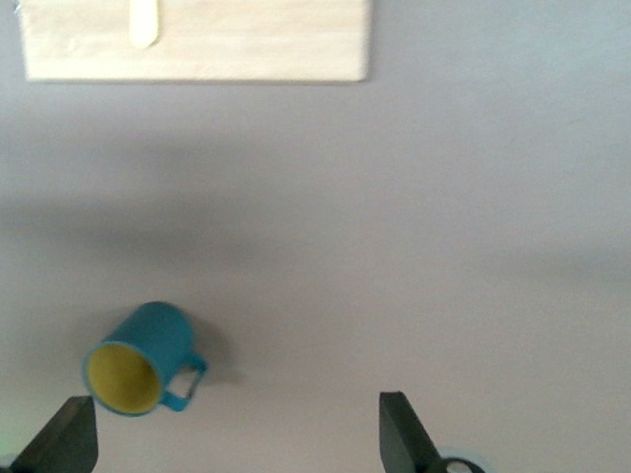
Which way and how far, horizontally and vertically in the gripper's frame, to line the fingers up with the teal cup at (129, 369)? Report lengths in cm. Aligning the claw with the teal cup at (129, 369) in the gripper frame takes 13.6cm to the left and 13.0cm down.
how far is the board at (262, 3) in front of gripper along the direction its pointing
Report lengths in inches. 10.9in.
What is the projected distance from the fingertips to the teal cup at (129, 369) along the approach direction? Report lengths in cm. 32.8cm ahead.
